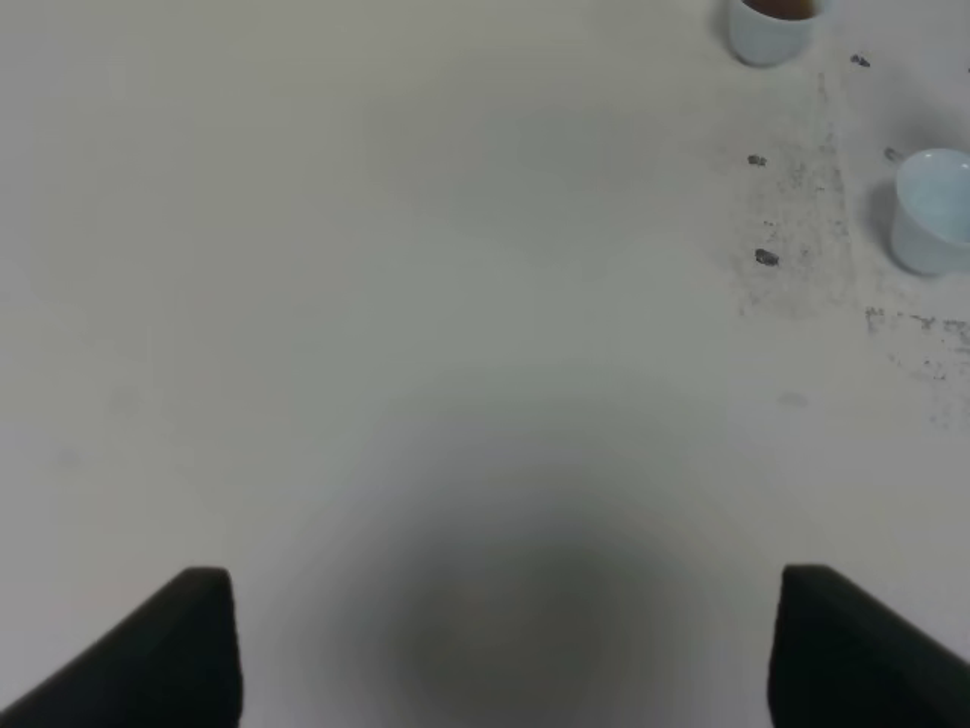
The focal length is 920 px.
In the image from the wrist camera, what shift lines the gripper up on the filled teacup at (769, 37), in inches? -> 5.3 in to the right and 1.9 in up
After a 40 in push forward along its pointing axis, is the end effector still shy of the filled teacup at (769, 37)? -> No
